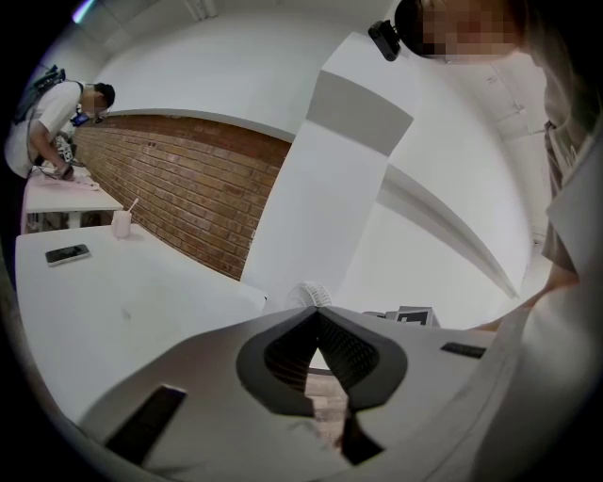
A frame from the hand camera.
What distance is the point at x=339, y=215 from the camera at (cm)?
55.0
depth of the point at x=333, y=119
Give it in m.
0.473
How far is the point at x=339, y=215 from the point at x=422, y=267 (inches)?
30.6
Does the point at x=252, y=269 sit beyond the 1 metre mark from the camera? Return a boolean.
false
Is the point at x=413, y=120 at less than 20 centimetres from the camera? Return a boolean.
false
